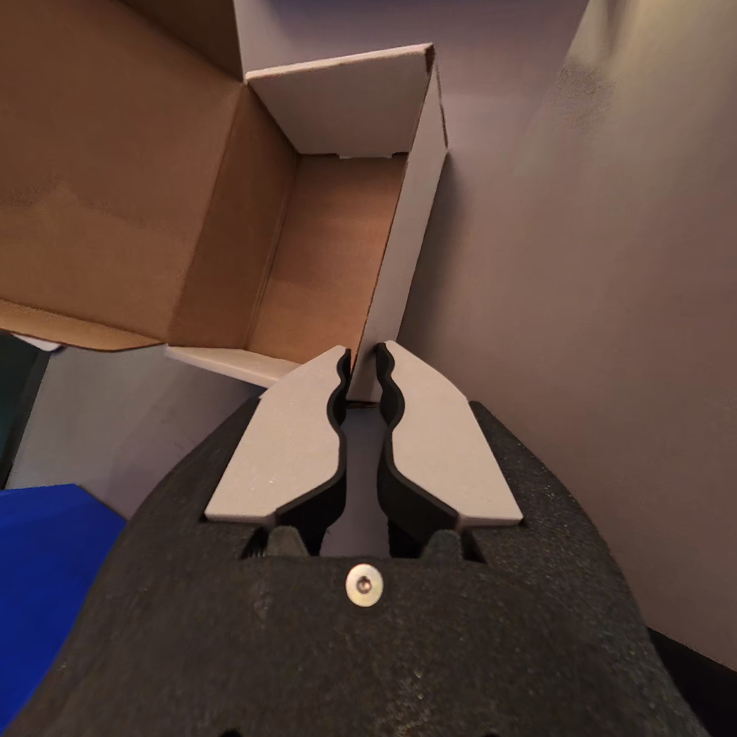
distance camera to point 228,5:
13.1 centimeters.
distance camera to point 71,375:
27.8 centimeters.
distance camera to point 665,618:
11.9 centimeters.
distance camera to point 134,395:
24.4 centimeters.
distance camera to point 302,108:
17.2 centimeters.
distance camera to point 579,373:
14.0 centimeters.
